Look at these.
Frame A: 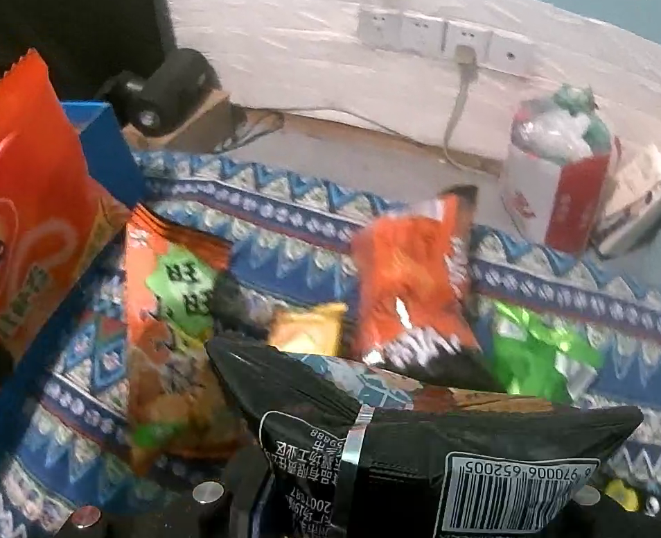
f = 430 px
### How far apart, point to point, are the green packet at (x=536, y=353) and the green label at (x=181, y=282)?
8.6 in

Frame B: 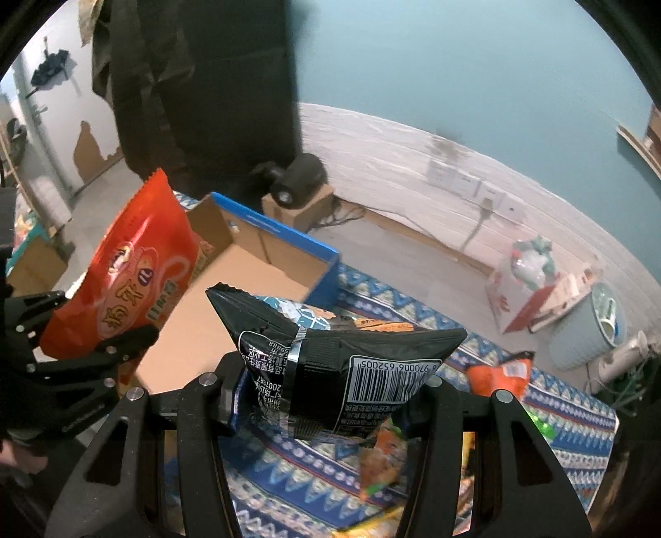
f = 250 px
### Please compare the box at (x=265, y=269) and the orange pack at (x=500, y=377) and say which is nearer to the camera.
the orange pack

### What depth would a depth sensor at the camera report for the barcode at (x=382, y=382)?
2.5 in

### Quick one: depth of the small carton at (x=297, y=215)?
34.3 in

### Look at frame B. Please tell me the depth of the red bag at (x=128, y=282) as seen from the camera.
5.2 in

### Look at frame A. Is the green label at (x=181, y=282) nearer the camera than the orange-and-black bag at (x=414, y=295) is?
no

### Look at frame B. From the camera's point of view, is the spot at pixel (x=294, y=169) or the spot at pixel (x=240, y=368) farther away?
the spot at pixel (x=294, y=169)

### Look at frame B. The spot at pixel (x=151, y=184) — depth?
5.1 in

